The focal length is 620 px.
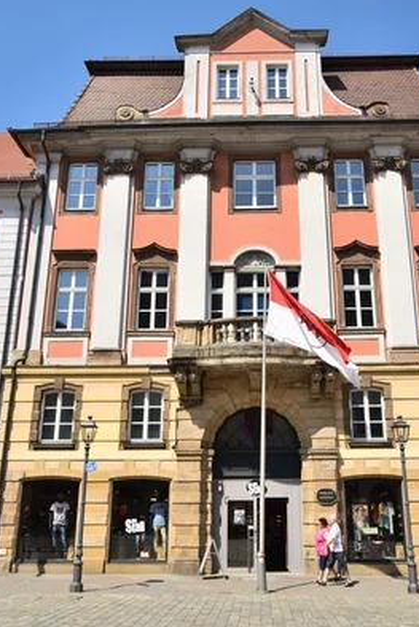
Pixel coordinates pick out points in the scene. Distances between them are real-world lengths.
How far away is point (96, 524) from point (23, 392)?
5180 mm

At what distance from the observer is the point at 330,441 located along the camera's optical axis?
20502 millimetres

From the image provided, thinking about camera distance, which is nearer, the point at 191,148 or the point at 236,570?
the point at 236,570

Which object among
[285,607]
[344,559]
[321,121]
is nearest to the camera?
[285,607]

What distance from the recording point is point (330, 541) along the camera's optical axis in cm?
1753

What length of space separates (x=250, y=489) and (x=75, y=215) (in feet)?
39.9

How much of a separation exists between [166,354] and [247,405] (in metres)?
3.37

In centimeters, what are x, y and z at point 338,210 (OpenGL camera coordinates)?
(492, 393, -2339)

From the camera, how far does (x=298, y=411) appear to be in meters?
20.9

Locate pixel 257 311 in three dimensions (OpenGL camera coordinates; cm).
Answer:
(171, 10, -2217)

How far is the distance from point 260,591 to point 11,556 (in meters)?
9.20

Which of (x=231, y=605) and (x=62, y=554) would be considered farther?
(x=62, y=554)

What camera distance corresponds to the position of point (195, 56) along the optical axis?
25.9m

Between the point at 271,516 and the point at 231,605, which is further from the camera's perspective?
the point at 271,516

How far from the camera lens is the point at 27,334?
22.8 meters

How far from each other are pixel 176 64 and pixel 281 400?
1562cm

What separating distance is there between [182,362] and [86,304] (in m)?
4.85

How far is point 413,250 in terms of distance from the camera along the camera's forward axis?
22.6 metres

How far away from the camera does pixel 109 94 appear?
26.8 metres

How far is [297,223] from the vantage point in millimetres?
23229

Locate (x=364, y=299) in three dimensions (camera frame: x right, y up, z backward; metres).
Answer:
(5.61, 0.50, -22.31)

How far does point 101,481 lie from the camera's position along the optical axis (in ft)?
69.1

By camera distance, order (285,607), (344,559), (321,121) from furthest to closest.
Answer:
1. (321,121)
2. (344,559)
3. (285,607)
